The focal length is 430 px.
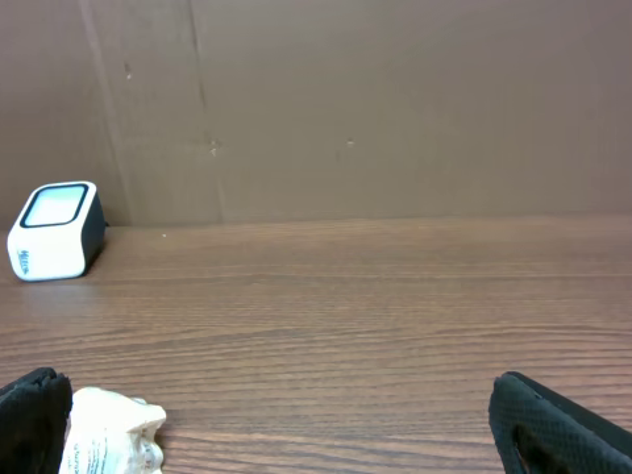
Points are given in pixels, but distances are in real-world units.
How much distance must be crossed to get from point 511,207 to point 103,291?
21.59 inches

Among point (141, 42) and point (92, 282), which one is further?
point (141, 42)

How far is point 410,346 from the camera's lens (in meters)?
0.38

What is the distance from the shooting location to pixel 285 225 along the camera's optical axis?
2.038ft

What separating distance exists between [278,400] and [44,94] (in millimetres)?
535

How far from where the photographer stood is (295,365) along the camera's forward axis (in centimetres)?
36.1

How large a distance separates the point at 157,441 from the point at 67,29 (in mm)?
522

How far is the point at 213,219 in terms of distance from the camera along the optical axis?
25.21 inches

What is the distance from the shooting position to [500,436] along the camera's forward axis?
3.70 inches

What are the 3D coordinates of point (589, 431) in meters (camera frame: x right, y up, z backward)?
(0.043, -0.031, -0.070)

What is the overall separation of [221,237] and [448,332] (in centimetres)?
33.3

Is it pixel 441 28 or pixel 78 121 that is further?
pixel 78 121

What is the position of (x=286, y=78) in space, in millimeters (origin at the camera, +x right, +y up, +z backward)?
(-39, 206, -551)

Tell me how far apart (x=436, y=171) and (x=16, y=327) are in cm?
54.1

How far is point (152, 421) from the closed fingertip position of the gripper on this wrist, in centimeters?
22.9

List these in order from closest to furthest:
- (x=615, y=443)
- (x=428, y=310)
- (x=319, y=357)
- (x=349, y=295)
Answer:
(x=615, y=443)
(x=319, y=357)
(x=428, y=310)
(x=349, y=295)

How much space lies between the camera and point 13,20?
52.7 centimetres

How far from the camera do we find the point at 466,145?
0.58 metres

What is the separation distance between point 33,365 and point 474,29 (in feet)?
1.96

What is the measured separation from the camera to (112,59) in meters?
0.55

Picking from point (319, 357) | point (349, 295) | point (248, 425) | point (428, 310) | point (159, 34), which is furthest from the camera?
point (159, 34)

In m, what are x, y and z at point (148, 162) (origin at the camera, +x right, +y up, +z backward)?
(-0.244, 0.108, -0.605)

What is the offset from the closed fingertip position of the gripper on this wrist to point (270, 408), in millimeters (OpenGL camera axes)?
(-28, -95, -226)

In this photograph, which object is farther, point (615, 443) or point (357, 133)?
point (357, 133)

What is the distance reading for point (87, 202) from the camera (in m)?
0.53

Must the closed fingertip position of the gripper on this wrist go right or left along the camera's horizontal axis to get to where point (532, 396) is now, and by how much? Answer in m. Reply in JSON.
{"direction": "right", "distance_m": 0.047}

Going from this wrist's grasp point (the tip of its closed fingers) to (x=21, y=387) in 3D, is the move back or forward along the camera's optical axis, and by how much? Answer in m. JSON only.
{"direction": "back", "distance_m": 0.019}
